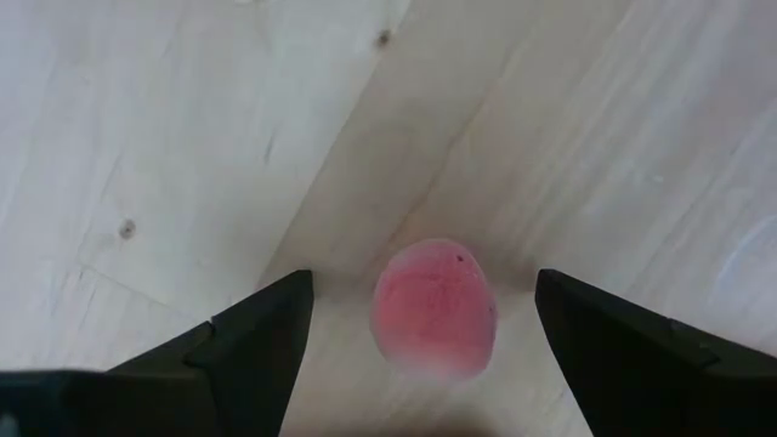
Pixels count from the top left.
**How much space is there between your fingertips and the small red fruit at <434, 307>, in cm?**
2.2

